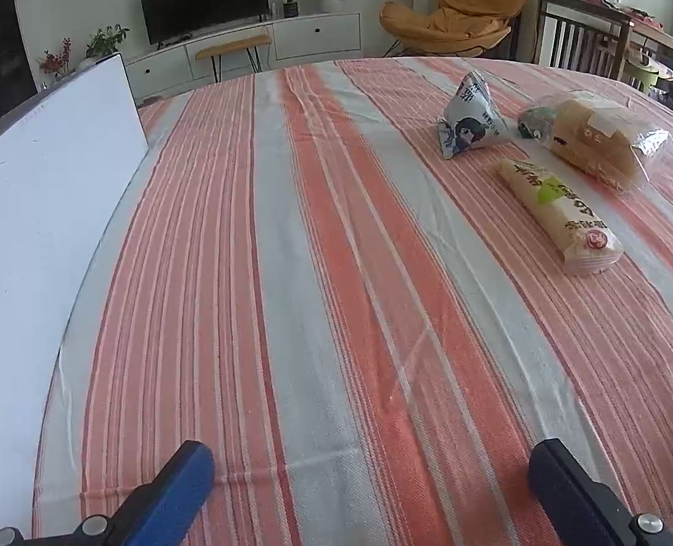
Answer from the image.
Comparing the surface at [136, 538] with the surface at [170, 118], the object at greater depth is the surface at [170, 118].
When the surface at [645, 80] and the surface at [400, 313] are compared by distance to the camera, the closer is the surface at [400, 313].
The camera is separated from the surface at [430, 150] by 24.6cm.
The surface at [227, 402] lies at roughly 12.4cm from the camera.
